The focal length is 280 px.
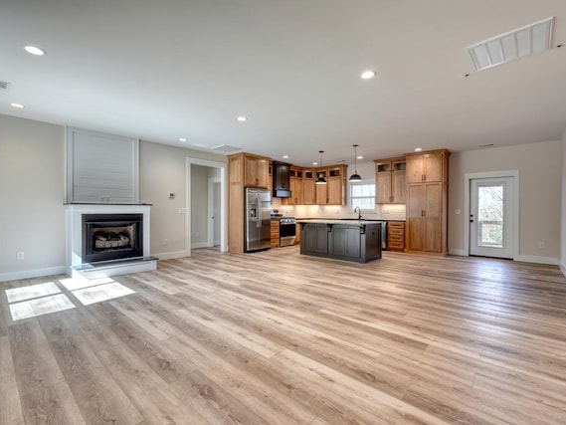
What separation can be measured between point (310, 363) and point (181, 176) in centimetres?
578

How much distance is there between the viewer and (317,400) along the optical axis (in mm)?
1745

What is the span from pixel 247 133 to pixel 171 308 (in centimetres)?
362

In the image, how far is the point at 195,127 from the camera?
5.18 metres

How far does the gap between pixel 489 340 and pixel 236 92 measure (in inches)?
150

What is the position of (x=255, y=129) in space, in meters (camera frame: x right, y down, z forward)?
(-0.54, -1.59, 5.34)

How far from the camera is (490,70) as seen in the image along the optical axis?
3.03 meters

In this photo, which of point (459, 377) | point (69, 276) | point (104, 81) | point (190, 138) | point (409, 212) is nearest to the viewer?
point (459, 377)

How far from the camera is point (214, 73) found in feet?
10.1

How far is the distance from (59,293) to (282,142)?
4.88 meters

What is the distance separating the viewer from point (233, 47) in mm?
2596

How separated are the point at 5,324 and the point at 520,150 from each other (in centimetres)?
960

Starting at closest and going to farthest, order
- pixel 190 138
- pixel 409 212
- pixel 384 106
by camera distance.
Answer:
1. pixel 384 106
2. pixel 190 138
3. pixel 409 212

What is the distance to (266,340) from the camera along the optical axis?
253 centimetres

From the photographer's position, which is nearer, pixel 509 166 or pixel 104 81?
pixel 104 81

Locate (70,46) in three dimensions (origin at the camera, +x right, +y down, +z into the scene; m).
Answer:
(-1.98, -1.54, 2.56)

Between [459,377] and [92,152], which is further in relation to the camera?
[92,152]

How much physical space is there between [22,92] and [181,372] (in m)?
4.15

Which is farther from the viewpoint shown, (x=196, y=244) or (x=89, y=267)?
(x=196, y=244)

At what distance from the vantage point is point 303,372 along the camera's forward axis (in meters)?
2.05

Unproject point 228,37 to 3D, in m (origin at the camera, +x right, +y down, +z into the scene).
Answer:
(-0.48, -1.54, 2.45)

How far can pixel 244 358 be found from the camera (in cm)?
223

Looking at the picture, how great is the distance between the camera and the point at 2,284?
435cm
